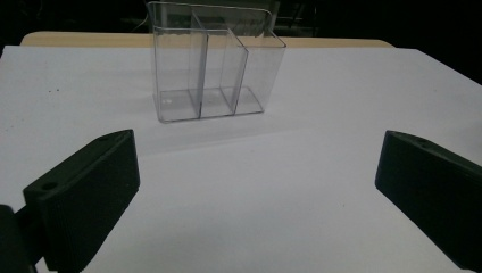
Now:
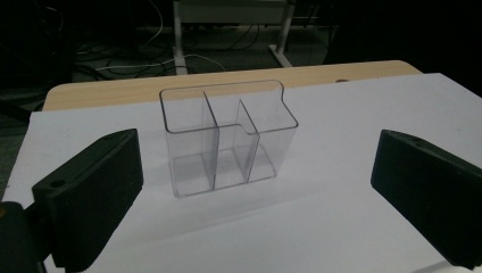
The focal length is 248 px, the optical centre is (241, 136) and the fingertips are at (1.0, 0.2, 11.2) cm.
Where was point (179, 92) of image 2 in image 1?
[165, 7]
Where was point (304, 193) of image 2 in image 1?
[290, 129]
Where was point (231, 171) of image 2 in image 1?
[217, 105]
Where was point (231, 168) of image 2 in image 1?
[217, 103]
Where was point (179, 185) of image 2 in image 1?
[164, 113]
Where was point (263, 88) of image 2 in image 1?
[250, 15]
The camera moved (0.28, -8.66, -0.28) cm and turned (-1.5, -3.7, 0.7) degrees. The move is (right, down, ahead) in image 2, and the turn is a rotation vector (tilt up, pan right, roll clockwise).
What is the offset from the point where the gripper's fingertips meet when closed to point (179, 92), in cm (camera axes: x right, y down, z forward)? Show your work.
Same point in image 1: (165, 7)
Lens distortion: small
Without the rotation = (165, 7) rotated by (1.5, 3.7, -0.7) degrees = (180, 2)
Disparity in y = 2 - 92 = -90 px
Pixels from centre = 2 - 136 = -134 px
Depth = (focal length · move down - pixels from centre · move ahead) / disparity = (248 · (-8.66) - (-134) · (-0.28)) / (-90) = (-2147.68 - 37.52) / (-90) = -2185.2 / (-90) = 24.3 cm
Right of the camera = (x - centre x) · depth / focal length = (179 - 241) · 24.3 / 248 = -6.1 cm
Down from the camera = (y - centre y) · depth / focal length = (92 - 136) · 24.3 / 248 = -4.3 cm
From the fingertips = (right, down, depth) - fingertips = (-6.1, -4.3, 24.3) - (1.0, 0.2, 11.2) = (-7.1, -4.5, 13.1) cm
Would the fingertips close on that exact spot? no
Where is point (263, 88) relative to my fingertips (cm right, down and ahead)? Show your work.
Same point in image 1: (250, 15)
Lens distortion: small
Without the rotation = (250, 15) rotated by (1.5, 3.7, -0.7) degrees = (265, 6)
Disparity in y = 6 - 88 = -82 px
Pixels from centre = 6 - 136 = -130 px
Depth = (focal length · move down - pixels from centre · move ahead) / disparity = (248 · (-8.66) - (-130) · (-0.28)) / (-82) = (-2147.68 - 36.4) / (-82) = -2184.08 / (-82) = 26.6 cm
Right of the camera = (x - centre x) · depth / focal length = (263 - 241) · 26.6 / 248 = 2.4 cm
Down from the camera = (y - centre y) · depth / focal length = (88 - 136) · 26.6 / 248 = -5.1 cm
From the fingertips = (right, down, depth) - fingertips = (2.4, -5.1, 26.6) - (1.0, 0.2, 11.2) = (1.4, -5.3, 15.4) cm
Would the fingertips close on that exact spot? no
